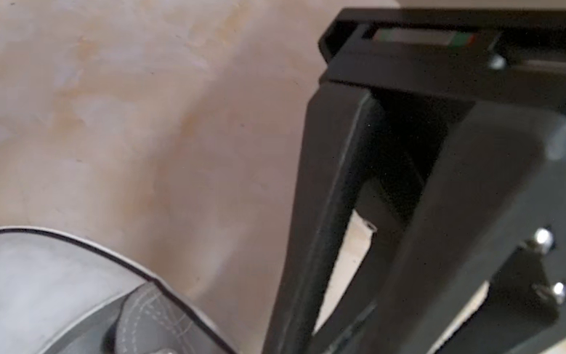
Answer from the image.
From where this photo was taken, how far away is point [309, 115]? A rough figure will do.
About 12 cm
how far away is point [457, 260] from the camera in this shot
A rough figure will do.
About 9 cm
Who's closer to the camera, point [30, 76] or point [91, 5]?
Point [30, 76]
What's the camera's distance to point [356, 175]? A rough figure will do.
About 12 cm
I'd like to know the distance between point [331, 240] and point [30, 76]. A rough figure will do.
About 21 cm
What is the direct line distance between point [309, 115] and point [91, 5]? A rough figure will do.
About 23 cm
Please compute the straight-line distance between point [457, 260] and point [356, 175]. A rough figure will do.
About 3 cm
